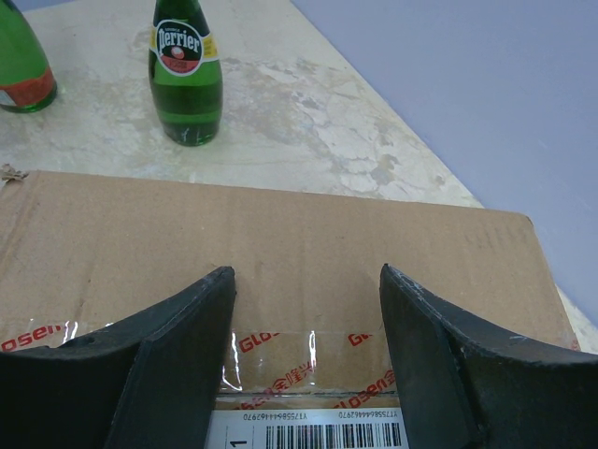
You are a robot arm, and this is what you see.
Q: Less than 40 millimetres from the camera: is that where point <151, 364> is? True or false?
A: false
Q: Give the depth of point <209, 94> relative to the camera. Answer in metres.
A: Its depth is about 0.34 metres.
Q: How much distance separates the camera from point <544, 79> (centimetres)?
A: I'd say 33 centimetres.
